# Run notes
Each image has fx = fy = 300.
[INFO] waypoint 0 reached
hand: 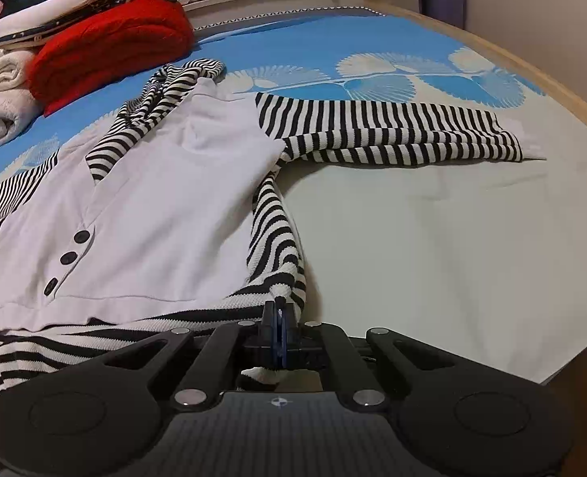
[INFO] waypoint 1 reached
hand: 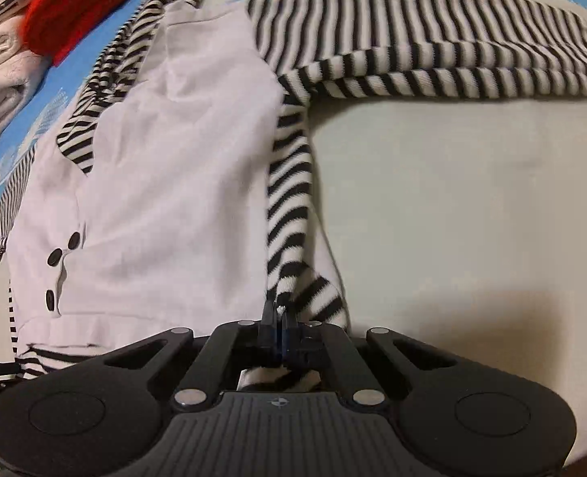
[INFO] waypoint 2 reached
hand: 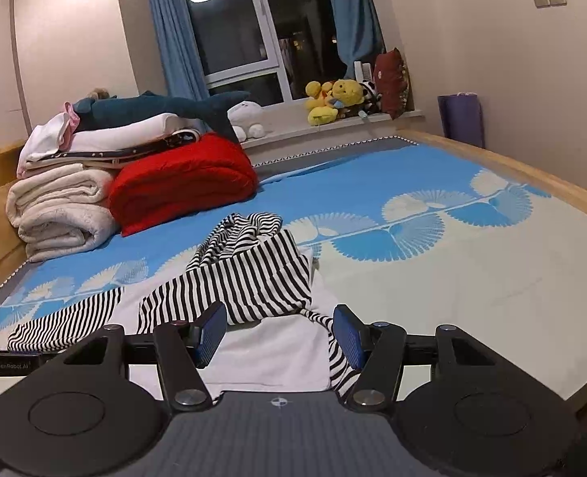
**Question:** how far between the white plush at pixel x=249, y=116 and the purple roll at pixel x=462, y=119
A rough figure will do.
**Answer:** about 1.06 m

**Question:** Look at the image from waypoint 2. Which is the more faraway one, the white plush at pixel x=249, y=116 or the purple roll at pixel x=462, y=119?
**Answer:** the white plush

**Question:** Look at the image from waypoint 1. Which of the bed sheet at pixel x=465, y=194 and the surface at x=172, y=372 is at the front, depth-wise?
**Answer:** the surface at x=172, y=372

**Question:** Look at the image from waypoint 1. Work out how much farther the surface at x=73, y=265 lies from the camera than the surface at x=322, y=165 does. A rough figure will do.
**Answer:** about 0.04 m

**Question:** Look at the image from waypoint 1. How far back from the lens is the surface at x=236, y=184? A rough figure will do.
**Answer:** about 0.20 m

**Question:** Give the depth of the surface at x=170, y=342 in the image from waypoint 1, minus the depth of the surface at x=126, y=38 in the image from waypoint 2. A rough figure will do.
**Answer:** -1.10 m

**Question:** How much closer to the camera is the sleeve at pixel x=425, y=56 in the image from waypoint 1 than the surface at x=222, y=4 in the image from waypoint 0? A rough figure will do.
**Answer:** 0.84 m

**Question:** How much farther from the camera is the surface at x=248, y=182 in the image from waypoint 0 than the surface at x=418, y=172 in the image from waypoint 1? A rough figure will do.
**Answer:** 0.11 m

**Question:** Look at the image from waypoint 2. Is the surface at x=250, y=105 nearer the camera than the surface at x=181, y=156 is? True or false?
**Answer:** false

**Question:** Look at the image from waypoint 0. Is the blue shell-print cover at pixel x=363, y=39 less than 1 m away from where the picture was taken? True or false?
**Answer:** true

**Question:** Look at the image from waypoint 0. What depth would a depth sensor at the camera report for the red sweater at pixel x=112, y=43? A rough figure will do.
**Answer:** about 0.64 m

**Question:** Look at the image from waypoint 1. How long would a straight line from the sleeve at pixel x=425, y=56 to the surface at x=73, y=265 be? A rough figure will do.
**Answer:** about 0.34 m

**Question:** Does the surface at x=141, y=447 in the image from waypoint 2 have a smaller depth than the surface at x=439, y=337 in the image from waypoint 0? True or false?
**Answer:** true

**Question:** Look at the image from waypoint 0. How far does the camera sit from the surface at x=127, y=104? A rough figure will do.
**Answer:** about 0.44 m

